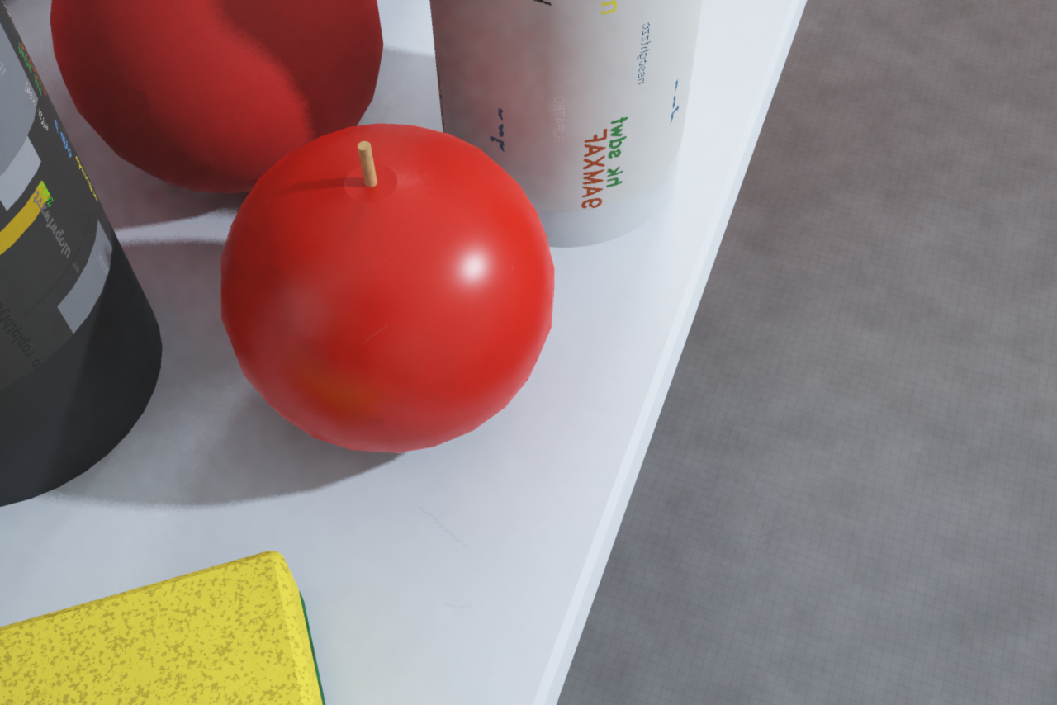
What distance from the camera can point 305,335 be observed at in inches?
8.38

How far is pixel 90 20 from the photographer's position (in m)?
0.254

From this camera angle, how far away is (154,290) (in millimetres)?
290

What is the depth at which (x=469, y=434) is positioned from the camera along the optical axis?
0.865 feet

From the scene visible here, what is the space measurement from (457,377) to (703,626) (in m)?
0.933

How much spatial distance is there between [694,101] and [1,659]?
236mm

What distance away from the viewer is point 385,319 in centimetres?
21.1

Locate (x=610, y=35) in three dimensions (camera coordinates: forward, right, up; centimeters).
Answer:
(24.0, 1.8, 7.0)

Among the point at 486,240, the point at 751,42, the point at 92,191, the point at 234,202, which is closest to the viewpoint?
the point at 486,240

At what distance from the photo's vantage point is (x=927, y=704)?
1.045 m

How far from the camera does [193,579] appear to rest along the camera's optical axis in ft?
0.712

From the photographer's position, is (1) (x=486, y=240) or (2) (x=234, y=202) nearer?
(1) (x=486, y=240)

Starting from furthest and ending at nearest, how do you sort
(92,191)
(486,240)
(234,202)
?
(234,202) > (92,191) > (486,240)

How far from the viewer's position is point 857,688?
1.055 metres

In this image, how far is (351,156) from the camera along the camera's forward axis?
223 mm

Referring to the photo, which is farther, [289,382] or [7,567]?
[7,567]

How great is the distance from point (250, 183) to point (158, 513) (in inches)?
3.48

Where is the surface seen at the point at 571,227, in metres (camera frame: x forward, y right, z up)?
(0.290, 0.012, 0.033)

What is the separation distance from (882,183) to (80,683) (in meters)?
1.377

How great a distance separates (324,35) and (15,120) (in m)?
0.085

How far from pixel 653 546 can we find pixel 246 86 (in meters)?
0.945

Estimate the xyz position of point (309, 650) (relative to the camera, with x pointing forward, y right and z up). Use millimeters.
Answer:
(221, -45, -61)

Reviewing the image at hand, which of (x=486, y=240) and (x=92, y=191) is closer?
(x=486, y=240)
